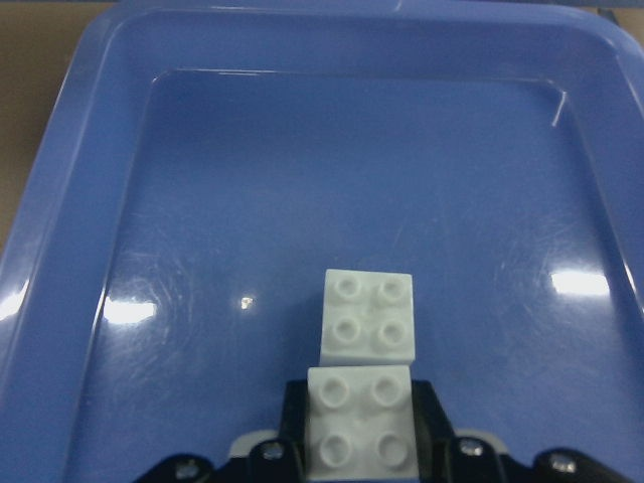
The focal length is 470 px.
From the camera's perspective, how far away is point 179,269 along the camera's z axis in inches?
7.51

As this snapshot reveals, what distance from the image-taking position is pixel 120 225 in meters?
0.199

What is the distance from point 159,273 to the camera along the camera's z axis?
0.189 m

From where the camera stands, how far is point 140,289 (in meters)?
0.186

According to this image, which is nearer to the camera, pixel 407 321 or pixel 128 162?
pixel 407 321

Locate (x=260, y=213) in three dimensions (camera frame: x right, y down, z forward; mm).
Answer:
(-28, -12, 205)

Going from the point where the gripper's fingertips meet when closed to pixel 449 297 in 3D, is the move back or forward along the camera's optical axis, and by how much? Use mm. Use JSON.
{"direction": "forward", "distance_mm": 30}

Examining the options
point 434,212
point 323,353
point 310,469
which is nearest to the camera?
point 310,469

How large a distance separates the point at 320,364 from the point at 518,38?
0.626 ft

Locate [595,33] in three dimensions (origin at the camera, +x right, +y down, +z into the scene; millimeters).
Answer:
(134, -103, 230)

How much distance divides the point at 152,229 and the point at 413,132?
131mm

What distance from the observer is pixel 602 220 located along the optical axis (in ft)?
0.692

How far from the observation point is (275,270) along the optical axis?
0.631ft

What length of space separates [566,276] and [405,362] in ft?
0.287

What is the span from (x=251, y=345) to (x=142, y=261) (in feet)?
0.191

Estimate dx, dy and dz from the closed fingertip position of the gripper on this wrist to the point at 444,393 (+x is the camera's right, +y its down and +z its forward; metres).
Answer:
(0.032, -0.002, 0.011)

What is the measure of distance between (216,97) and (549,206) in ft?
0.554

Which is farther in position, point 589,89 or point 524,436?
point 589,89

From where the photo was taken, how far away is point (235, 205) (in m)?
0.206

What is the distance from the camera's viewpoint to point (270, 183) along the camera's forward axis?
0.698 feet

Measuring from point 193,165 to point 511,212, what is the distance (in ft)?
0.480

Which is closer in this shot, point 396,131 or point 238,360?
point 238,360

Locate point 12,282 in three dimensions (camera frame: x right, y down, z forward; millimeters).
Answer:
(-102, 13, 153)

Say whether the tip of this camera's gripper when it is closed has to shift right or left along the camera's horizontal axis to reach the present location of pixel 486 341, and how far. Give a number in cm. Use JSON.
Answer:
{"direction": "right", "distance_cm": 5.1}

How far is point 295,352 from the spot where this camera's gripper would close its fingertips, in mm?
32

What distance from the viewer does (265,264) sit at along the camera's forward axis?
0.193 m

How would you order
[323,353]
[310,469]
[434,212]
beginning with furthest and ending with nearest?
[434,212] → [323,353] → [310,469]
